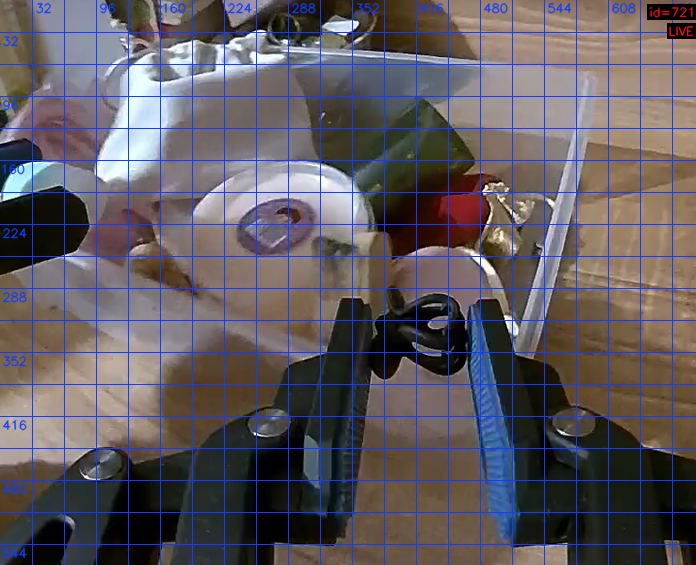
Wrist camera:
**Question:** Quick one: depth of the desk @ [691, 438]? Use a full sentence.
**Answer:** The camera's distance to the desk @ [691, 438] comes out to 0.171 m.

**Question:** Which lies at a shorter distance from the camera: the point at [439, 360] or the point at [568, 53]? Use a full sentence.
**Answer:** The nearer to the camera, of the point at [439, 360] and the point at [568, 53], is the point at [439, 360].

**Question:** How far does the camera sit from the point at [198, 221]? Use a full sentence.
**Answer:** The point at [198, 221] is at a depth of 0.197 m.

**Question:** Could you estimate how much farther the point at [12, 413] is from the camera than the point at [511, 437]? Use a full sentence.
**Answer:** The point at [12, 413] sits deeper in the scene than the point at [511, 437], by 0.162 m.

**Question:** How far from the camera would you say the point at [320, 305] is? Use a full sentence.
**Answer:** Looking through the camera, the point at [320, 305] is about 0.162 m away.

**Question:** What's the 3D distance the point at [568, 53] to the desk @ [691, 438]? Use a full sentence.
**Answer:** A string stretched from the point at [568, 53] to the desk @ [691, 438] would measure 0.250 m.

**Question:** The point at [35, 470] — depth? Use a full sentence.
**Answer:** The range from the camera to the point at [35, 470] is 0.215 m.

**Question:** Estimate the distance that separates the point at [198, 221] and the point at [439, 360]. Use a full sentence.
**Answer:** The distance from the point at [198, 221] to the point at [439, 360] is 0.115 m.

